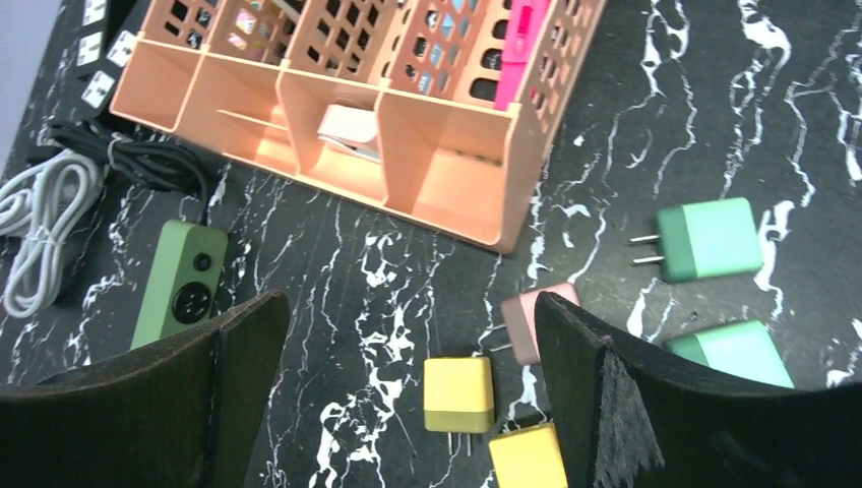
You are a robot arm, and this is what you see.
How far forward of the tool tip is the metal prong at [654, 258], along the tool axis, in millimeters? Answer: 76 mm
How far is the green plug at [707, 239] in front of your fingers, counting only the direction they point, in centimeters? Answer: 7.0 cm
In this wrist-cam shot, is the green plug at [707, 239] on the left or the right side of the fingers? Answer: right
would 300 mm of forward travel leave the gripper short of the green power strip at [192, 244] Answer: no
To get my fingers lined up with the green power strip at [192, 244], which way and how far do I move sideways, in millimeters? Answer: left by 188 mm
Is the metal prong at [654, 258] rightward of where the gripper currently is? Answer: yes
